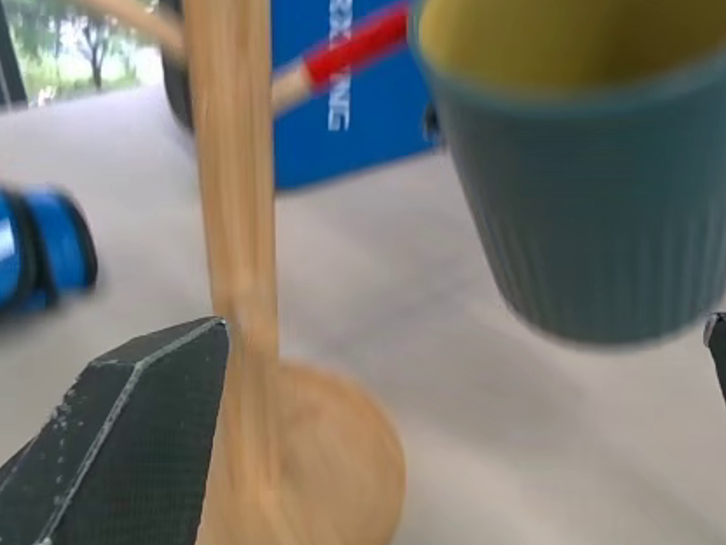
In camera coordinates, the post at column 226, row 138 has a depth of 19.6 centimetres.
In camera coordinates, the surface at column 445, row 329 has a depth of 36.6 centimetres.
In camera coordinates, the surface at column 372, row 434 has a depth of 29.8 centimetres.
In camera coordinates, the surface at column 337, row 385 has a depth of 32.0 centimetres.
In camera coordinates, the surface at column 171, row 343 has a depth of 8.5 centimetres.
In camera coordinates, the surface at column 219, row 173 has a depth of 20.2 centimetres.
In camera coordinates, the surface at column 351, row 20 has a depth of 41.2 centimetres.
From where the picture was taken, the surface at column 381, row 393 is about 32.6 centimetres away.
